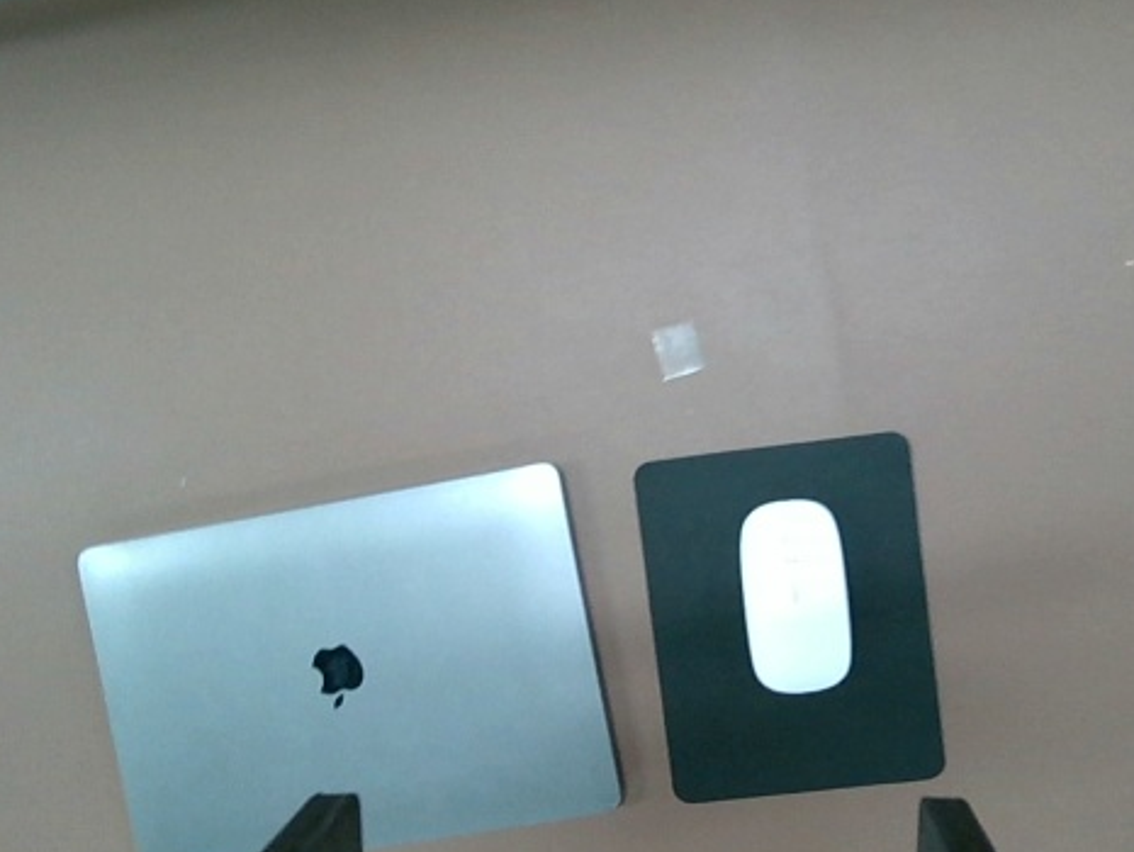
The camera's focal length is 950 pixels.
* **max dimension of the laptop located at <388, 648>:** 30.6 cm
